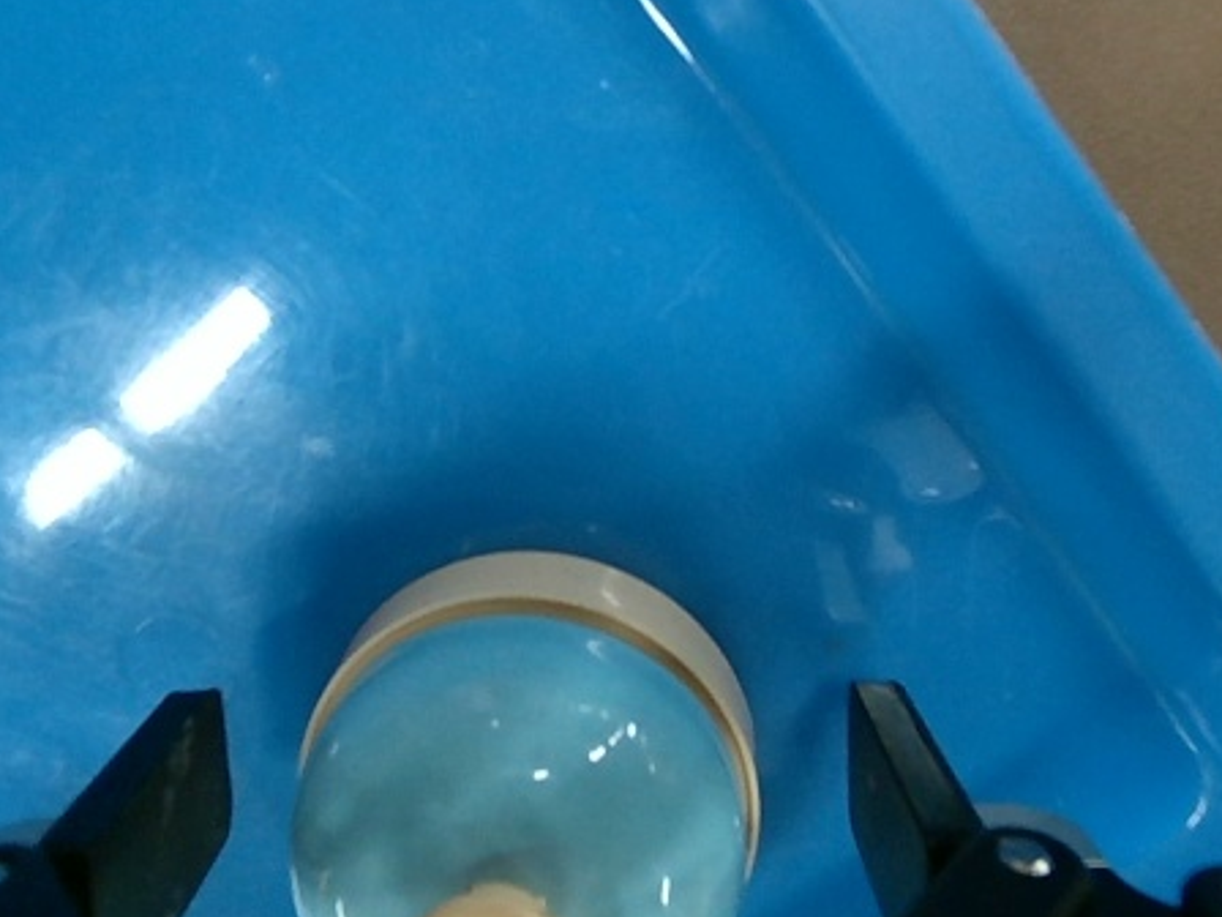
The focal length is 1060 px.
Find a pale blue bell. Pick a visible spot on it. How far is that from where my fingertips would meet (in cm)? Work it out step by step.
Where the fingertips would meet: at (536, 705), depth ≈ 16.4 cm
Pale blue bell: at (525, 776), depth ≈ 12.3 cm
Ahead = object depth − fingertip depth = 12.3 − 16.4 = -4.1 cm
Right of the fingertips ≈ 0.1 cm
Down from the fingertips ≈ -0.7 cm
Straight-line distance = √(ahead² + right² + down²) = √((-4.1)² + 0.1² + (-0.7)²) = 4.2 cm
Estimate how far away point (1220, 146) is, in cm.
14.1
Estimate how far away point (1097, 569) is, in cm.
13.9
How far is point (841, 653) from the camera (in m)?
0.152
